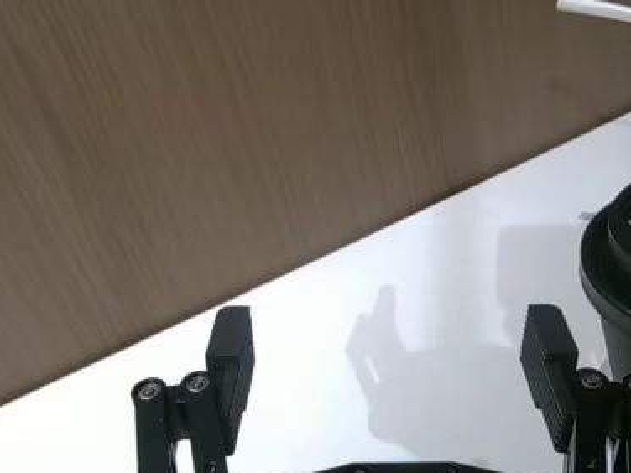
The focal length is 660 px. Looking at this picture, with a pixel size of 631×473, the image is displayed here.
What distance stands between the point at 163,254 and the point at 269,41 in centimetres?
13.5

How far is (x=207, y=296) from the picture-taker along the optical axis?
41.2cm

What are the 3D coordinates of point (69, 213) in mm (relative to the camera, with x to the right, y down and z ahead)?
(-129, -12, 356)

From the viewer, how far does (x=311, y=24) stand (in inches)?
14.18

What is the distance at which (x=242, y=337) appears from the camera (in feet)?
0.56

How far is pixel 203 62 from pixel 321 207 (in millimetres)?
118

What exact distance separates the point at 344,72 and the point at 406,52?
0.04 meters

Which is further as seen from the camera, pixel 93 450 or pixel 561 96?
pixel 561 96

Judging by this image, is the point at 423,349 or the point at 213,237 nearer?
the point at 423,349

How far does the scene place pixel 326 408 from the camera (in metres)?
0.32

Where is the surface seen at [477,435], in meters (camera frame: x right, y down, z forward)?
(0.070, 0.085, 0.286)

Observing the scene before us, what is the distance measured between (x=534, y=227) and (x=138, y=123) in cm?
23.5

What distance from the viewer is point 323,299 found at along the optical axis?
388 millimetres

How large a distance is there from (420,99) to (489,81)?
0.05 m

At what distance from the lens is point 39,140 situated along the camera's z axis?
334 mm

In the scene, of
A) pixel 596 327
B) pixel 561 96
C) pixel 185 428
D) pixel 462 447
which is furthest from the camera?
pixel 561 96

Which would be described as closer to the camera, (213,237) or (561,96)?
(213,237)

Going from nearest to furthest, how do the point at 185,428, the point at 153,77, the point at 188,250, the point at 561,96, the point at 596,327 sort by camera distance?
1. the point at 185,428
2. the point at 596,327
3. the point at 153,77
4. the point at 188,250
5. the point at 561,96

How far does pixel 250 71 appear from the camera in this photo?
35.9 cm

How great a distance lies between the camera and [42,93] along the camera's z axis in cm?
32.4

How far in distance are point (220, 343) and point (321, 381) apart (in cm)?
17.5

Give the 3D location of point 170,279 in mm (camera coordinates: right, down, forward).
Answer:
(-84, 24, 397)

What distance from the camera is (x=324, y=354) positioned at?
351 millimetres
